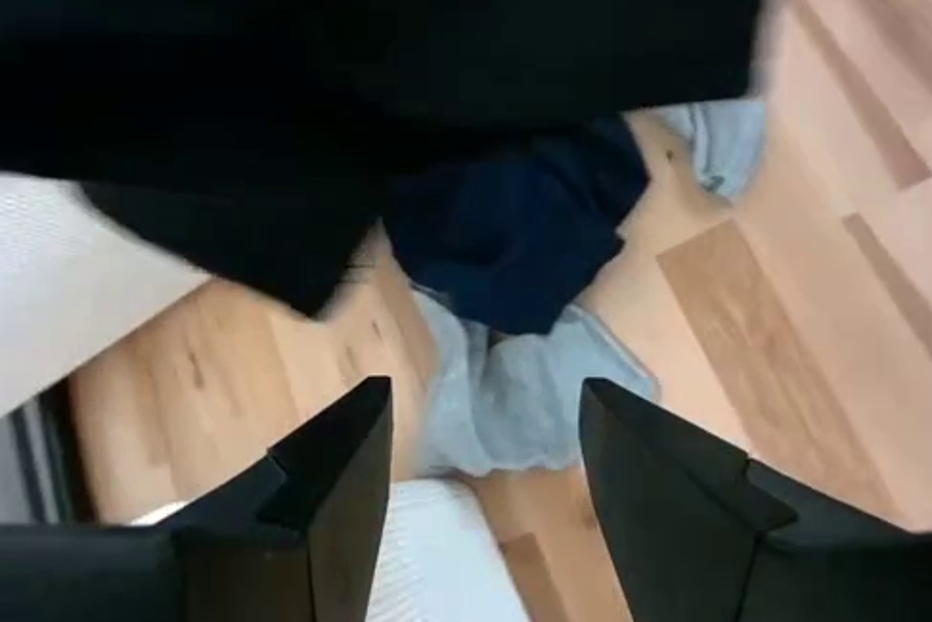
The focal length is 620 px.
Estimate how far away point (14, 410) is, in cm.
54.4
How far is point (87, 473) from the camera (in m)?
0.528
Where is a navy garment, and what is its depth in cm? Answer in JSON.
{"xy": [502, 222], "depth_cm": 34.6}
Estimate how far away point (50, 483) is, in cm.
52.0
